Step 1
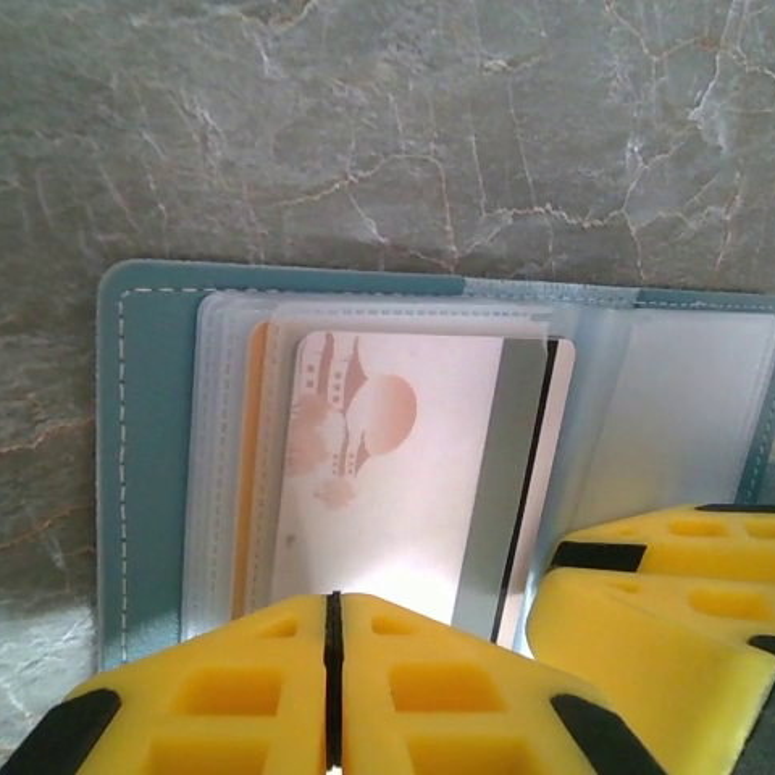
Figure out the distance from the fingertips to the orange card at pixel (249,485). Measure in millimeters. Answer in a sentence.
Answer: The orange card at pixel (249,485) lies roughly 24 millimeters from the fingertips.
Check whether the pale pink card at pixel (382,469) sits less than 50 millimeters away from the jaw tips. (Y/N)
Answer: Y
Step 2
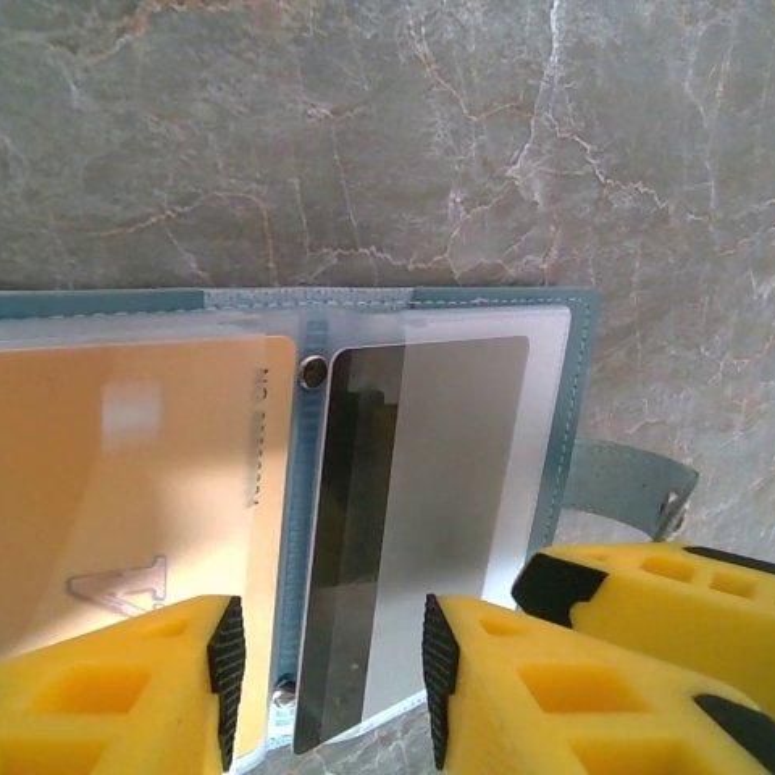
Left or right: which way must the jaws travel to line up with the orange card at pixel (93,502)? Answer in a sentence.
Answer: The orange card at pixel (93,502) is positioned to the gripper's left.
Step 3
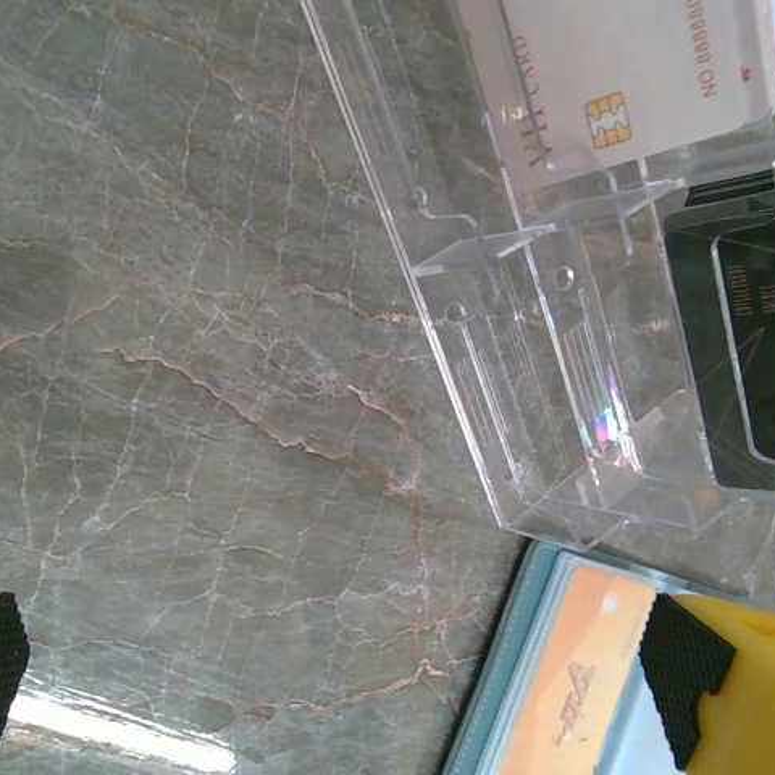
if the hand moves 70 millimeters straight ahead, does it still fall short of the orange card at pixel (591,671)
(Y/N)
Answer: Y
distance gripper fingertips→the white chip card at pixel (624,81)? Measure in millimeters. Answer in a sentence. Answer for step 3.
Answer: The gap between the jaw tips and the white chip card at pixel (624,81) is about 136 millimeters.
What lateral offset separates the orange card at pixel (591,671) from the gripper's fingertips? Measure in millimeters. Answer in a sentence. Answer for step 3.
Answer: For the fingers to line up with the orange card at pixel (591,671), the hand should shift 99 millimeters right.
